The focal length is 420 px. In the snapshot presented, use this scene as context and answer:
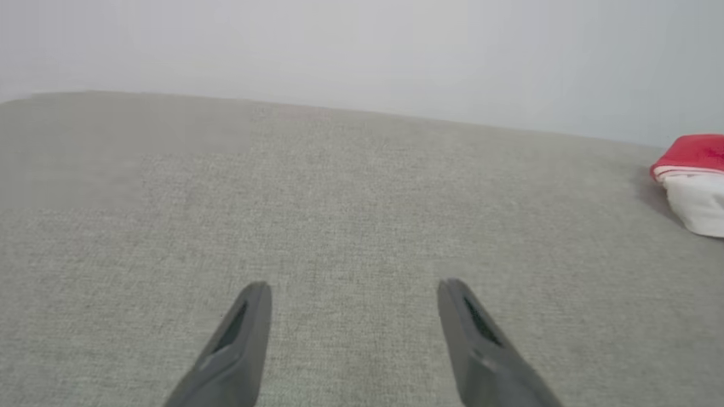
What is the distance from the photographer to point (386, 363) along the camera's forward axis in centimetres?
17.7

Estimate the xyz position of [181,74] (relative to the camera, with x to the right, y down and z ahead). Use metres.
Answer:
(-0.242, -0.172, 0.567)

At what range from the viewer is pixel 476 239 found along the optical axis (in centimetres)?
24.8

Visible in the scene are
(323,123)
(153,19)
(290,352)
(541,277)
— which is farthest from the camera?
(153,19)

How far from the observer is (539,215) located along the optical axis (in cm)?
27.5

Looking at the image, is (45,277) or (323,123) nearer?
(45,277)

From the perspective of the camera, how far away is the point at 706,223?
0.906 feet

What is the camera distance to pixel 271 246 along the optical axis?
22.8 centimetres

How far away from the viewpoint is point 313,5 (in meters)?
0.531

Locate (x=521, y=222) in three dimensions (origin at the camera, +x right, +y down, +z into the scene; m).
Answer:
(0.101, 0.012, 0.266)

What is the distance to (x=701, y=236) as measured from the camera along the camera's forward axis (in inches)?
10.97

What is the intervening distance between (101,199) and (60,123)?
0.467ft

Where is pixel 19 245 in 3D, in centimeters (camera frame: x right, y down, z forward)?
(-18.2, 2.2, 21.6)

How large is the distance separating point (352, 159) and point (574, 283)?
0.563 ft

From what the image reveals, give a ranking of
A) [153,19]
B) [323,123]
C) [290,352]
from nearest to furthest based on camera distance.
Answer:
[290,352] < [323,123] < [153,19]

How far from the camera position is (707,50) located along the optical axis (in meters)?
0.591

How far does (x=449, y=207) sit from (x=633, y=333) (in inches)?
4.77

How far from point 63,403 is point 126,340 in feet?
0.104

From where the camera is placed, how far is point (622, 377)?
0.183 meters

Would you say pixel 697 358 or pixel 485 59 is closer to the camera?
pixel 697 358

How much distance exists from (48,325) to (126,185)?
0.112 metres

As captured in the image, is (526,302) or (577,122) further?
(577,122)

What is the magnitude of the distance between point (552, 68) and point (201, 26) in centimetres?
47.1
